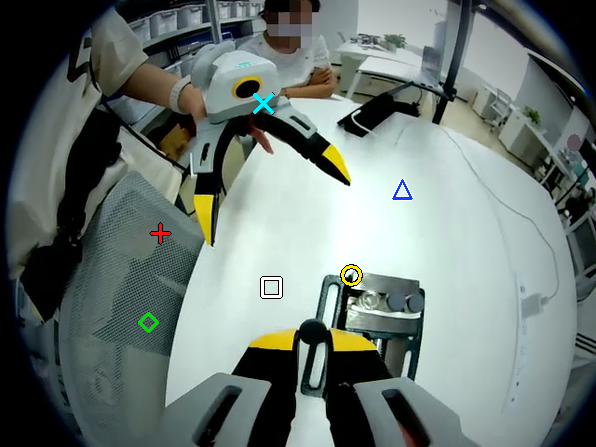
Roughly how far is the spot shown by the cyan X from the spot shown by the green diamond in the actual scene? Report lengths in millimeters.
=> A string stretched from the spot shown by the cyan X to the spot shown by the green diamond would measure 316 millimeters.
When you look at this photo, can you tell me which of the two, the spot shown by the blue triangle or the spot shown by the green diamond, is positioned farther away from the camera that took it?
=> Between the spot shown by the blue triangle and the spot shown by the green diamond, the one lying at greater depth is the spot shown by the blue triangle.
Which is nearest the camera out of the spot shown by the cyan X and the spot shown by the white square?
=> Between the spot shown by the cyan X and the spot shown by the white square, the lens is nearest to the spot shown by the cyan X.
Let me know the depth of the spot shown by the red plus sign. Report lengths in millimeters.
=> The estimated depth of the spot shown by the red plus sign from the camera is 222 millimeters.
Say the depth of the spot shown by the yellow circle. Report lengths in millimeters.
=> The distance from the camera to the spot shown by the yellow circle comes out to 206 millimeters.
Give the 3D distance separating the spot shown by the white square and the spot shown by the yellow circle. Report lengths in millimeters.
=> The direct distance between the spot shown by the white square and the spot shown by the yellow circle works out to 100 millimeters.
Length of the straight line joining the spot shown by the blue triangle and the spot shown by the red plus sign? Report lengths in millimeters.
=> distance from the spot shown by the blue triangle to the spot shown by the red plus sign is roughly 388 millimeters
